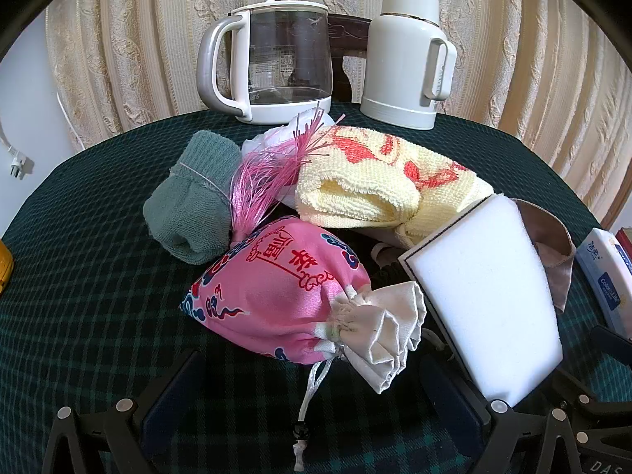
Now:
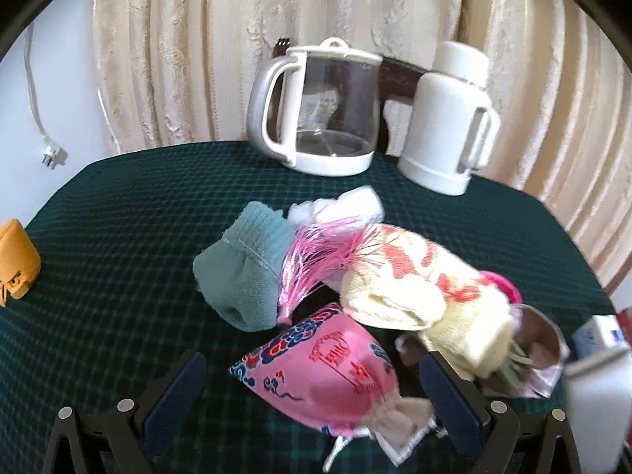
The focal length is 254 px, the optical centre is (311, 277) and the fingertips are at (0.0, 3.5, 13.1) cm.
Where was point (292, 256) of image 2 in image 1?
[241, 177]
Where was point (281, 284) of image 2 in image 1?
[232, 206]
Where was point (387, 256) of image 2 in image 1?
[338, 146]
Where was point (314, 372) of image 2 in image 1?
[251, 273]
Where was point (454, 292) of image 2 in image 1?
[427, 179]
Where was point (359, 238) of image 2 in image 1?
[307, 137]
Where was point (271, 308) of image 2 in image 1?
[222, 232]
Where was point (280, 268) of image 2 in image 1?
[228, 188]
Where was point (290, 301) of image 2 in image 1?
[243, 226]
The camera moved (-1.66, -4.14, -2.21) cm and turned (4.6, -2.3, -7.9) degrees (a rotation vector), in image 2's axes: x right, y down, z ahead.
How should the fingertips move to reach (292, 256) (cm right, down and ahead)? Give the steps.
Same point in image 1: (241, 177)
Lens distortion: too large to triangulate
Depth by eye: about 17.5 cm
Right of the camera = (x - centre x) * depth / focal length = (292 - 311) * 17.5 / 254 = -1.3 cm
Down from the camera = (y - centre y) * depth / focal length = (256 - 277) * 17.5 / 254 = -1.4 cm
From the fingertips = (right, down, depth) - fingertips = (-1.3, -1.4, 17.5) - (0.0, 3.5, 13.1) = (-1.3, -4.9, 4.4) cm
Would closing now pinch that exact spot? no
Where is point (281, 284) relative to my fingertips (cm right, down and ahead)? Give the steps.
Same point in image 1: (232, 206)
Lens distortion: small
Without the rotation = (232, 206) rotated by (-4.6, 2.3, 7.9) degrees = (253, 219)
Shift in y = 219 - 284 = -65 px
Pixels from centre = 219 - 277 = -58 px
Depth = (focal length * move down - pixels from centre * move ahead) / shift = (254 * (-4.14) - (-58) * (-2.21)) / (-65) = (-1051.56 - 128.18) / (-65) = -1179.74 / (-65) = 18.1 cm
Right of the camera = (x - centre x) * depth / focal length = (281 - 311) * 18.1 / 254 = -2.1 cm
Down from the camera = (y - centre y) * depth / focal length = (284 - 277) * 18.1 / 254 = 0.5 cm
From the fingertips = (right, down, depth) - fingertips = (-2.1, 0.5, 18.1) - (0.0, 3.5, 13.1) = (-2.1, -3.0, 5.0) cm
Would closing now pinch that exact spot? no
